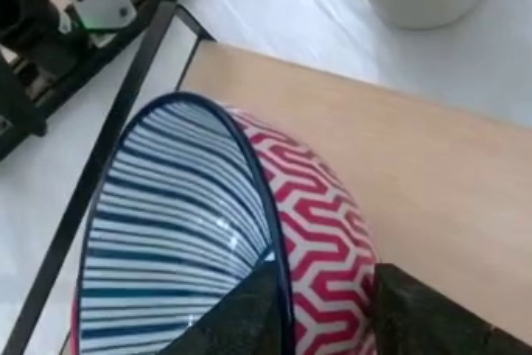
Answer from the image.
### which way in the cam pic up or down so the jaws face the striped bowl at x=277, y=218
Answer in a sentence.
Seen from the hand camera, aiming at the striped bowl at x=277, y=218 calls for a shift up.

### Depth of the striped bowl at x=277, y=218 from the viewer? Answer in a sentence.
Along the camera's viewing axis, the striped bowl at x=277, y=218 is 10.0 cm out.

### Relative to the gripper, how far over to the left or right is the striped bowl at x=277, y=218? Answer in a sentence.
Seen from the wrist camera, the striped bowl at x=277, y=218 is offset from the fingertips by 1.0 cm to the left.

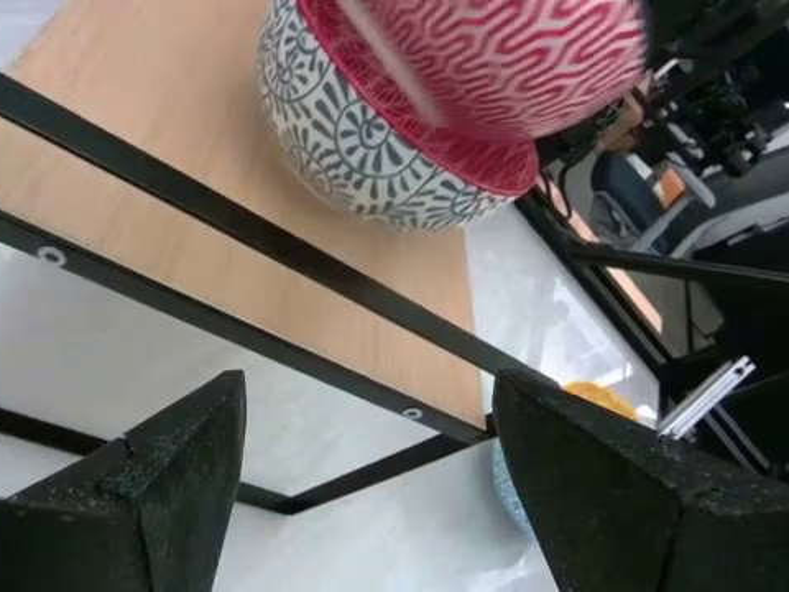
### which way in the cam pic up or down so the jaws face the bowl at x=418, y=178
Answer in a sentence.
Seen from the hand camera, aiming at the bowl at x=418, y=178 calls for a shift up.

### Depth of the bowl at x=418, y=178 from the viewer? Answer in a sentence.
Along the camera's viewing axis, the bowl at x=418, y=178 is 16.1 cm out.

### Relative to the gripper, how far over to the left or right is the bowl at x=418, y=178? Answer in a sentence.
Seen from the wrist camera, the bowl at x=418, y=178 is offset from the fingertips by 1.8 cm to the right.

